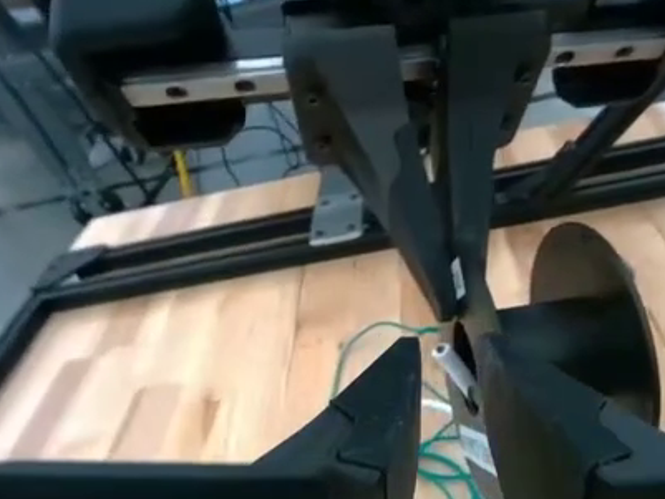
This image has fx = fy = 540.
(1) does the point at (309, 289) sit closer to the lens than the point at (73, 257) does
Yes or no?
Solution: Yes.
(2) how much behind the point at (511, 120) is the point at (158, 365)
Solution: Around 30.4 centimeters.
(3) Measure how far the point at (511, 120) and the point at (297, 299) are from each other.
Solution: Around 34.1 centimeters.
